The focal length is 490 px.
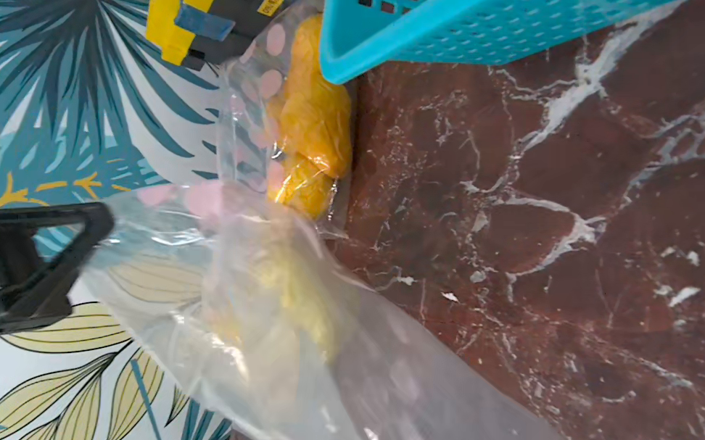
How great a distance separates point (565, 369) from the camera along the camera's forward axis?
235 millimetres

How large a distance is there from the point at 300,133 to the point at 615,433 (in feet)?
1.102

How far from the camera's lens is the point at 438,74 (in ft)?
1.234

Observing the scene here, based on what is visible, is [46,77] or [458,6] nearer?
[458,6]

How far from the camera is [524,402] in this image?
0.252m

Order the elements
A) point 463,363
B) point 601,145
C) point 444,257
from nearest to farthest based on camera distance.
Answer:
point 601,145
point 463,363
point 444,257

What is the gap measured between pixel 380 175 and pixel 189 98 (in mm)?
487

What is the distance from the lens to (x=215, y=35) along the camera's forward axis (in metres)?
0.601

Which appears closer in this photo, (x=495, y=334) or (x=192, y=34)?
(x=495, y=334)

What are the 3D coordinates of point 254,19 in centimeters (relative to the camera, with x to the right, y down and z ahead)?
(-10.7, -20.0, 55.7)

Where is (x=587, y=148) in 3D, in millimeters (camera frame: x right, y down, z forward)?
(117, -32, 248)

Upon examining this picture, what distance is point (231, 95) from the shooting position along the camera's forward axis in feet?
1.807

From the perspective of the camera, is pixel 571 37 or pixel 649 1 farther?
pixel 571 37

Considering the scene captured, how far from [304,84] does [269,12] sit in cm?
12.4

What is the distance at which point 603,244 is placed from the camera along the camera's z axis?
230mm

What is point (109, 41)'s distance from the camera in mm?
747

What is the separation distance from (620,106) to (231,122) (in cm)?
43.1

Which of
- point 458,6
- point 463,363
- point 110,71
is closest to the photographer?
point 458,6

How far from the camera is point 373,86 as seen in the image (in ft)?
1.527

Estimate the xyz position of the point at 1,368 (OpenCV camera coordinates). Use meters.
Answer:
(-0.487, 0.194, 0.660)

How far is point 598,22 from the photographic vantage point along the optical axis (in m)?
0.240

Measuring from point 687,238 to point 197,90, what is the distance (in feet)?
2.438

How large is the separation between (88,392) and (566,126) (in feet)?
2.403
